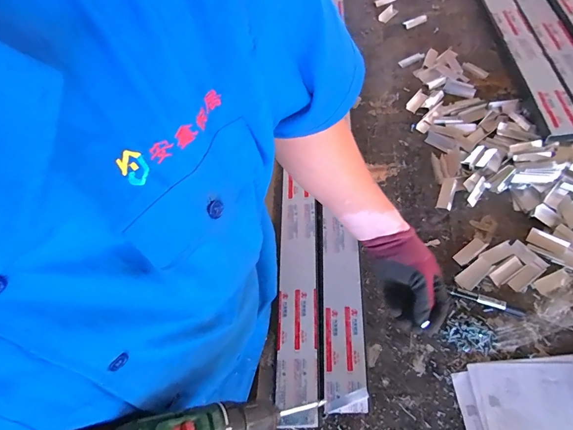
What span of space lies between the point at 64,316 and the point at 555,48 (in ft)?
3.66

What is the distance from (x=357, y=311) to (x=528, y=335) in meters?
0.31

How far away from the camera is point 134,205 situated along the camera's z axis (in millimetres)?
230

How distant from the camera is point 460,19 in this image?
96.0 cm

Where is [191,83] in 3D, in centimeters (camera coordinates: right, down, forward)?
(-5.9, -8.4, 22.9)

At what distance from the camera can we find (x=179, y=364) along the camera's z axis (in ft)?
1.14

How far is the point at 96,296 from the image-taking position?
10.03 inches

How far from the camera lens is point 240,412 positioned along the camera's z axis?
350 mm

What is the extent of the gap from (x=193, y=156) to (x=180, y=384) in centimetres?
24.1

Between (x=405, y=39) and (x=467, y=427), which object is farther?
(x=405, y=39)

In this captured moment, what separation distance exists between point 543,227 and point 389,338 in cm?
38.1

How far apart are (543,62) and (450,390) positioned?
788mm

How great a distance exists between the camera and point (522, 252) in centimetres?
62.8

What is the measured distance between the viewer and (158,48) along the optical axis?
20.8cm

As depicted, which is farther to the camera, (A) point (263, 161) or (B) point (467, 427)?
(B) point (467, 427)

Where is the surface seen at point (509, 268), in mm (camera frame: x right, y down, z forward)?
(434, 103, 627)

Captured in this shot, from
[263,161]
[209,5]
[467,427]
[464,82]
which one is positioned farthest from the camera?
[464,82]

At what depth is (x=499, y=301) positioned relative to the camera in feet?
1.98

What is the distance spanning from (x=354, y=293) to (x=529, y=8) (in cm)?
93.7

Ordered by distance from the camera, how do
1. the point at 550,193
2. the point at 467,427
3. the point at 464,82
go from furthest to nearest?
the point at 464,82, the point at 550,193, the point at 467,427

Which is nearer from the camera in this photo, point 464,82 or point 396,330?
point 396,330

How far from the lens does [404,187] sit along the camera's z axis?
756 mm

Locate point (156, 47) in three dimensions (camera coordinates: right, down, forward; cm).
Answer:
(-7.3, -9.6, 20.7)
